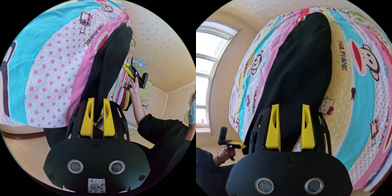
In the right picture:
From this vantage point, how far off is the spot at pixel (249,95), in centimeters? Approx. 38.8 centimeters.
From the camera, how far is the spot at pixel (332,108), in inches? Approx. 6.9 inches.
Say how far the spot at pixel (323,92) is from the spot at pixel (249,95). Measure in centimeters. Approx. 42.9 centimeters.
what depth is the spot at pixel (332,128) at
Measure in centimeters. Approx. 16.2 centimeters.
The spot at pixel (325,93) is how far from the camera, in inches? Approx. 7.5 inches.
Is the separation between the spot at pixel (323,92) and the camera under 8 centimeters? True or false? False.
